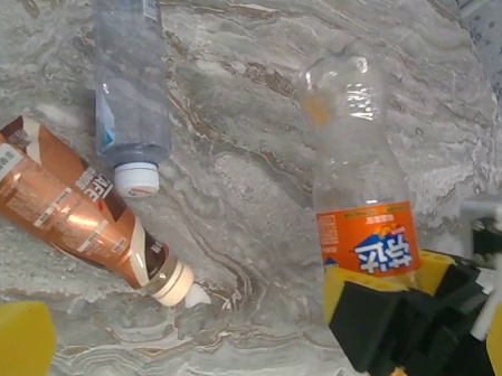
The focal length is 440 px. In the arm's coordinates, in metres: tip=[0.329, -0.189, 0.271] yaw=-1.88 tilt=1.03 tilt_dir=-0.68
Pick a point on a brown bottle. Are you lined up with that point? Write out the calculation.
Brown bottle: at (57, 206)
Going straight down, the gripper lands at: (76, 366)
Error right in the picture: about -0.036 m
Error up in the picture: about 0.086 m
Picture right, in the arm's axes = (cos(yaw), sin(yaw)) = (cos(-1.88), sin(-1.88)) = (-0.304, -0.953)
Picture up, in the arm's axes = (-sin(yaw), cos(yaw)) = (0.953, -0.304)
Move = error right * picture right + error up * picture up = -0.036 * (-0.304, -0.953) + 0.086 * (0.953, -0.304) = (0.093, 0.008) m
Goal = tip + move = (0.329, -0.189) + (0.093, 0.008) = (0.422, -0.181) m
Distance to move = sqrt(0.093^2 + 0.008^2) = 0.093 m
Lined up (within 0.02 m)? 0.093 >= 0.02, so no
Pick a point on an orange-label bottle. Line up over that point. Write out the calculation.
Orange-label bottle: at (365, 228)
Going straight down, the gripper lands at: (76, 366)
Error right in the picture: about 0.152 m
Error up in the picture: about 0.084 m
Picture right, in the arm's axes = (cos(yaw), sin(yaw)) = (cos(-1.88), sin(-1.88)) = (-0.304, -0.953)
Picture up, in the arm's axes = (-sin(yaw), cos(yaw)) = (0.953, -0.304)
Move = error right * picture right + error up * picture up = 0.152 * (-0.304, -0.953) + 0.084 * (0.953, -0.304) = (0.034, -0.170) m
Goal = tip + move = (0.329, -0.189) + (0.034, -0.170) = (0.363, -0.359) m
Distance to move = sqrt(0.034^2 + (-0.170)^2) = 0.173 m
Already lined up (within 0.02 m)? 0.173 >= 0.02, so no
